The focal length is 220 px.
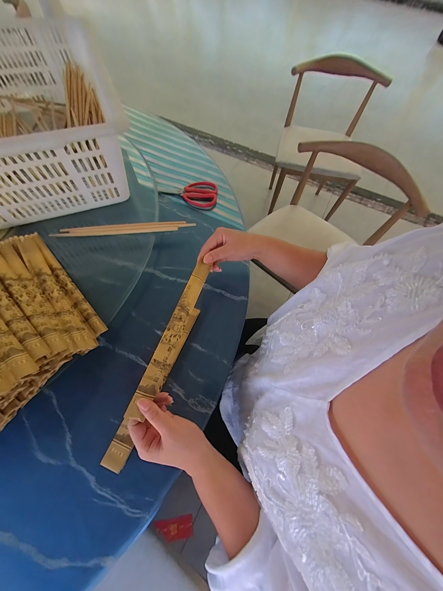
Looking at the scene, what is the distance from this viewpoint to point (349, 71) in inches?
42.92

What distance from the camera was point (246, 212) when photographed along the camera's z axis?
5.610 ft

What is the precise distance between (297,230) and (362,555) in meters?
1.01

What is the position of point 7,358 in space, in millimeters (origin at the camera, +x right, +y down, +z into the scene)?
(-267, 79, 272)

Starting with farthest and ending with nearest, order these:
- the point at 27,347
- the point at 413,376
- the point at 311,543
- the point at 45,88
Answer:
the point at 45,88, the point at 27,347, the point at 311,543, the point at 413,376

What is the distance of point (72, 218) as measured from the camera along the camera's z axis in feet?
1.64

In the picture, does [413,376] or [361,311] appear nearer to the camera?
[413,376]

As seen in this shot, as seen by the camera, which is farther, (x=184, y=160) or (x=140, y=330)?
(x=184, y=160)

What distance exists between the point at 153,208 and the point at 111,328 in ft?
1.01

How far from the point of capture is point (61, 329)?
331 mm

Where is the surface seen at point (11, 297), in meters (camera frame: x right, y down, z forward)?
(-0.317, 0.004, 0.329)

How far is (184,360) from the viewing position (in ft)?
1.28

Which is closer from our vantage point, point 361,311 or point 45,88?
point 361,311

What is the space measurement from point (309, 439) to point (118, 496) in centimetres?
28.1

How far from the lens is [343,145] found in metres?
0.79

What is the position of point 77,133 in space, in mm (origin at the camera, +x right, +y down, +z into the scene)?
(-232, -260, 351)

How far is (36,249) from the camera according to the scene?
0.40 m

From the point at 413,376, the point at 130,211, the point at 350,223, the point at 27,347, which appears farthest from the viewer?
the point at 350,223

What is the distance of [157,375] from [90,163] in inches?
15.65

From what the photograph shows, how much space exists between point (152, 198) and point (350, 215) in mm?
1647

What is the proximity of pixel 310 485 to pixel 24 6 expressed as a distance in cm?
285.5

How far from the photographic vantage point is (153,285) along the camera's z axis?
45.4 cm

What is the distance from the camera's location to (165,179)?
37.84 inches
